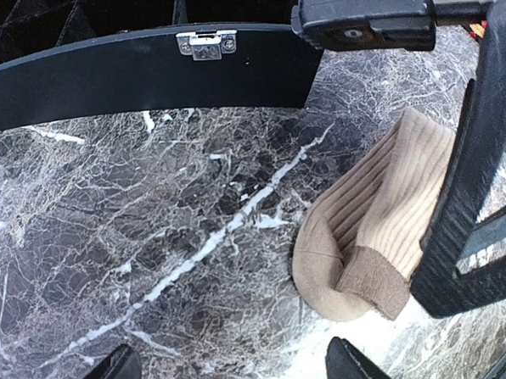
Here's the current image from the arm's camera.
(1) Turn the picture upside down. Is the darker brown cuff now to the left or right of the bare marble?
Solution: left
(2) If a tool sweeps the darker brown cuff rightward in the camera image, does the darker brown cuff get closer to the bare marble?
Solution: no
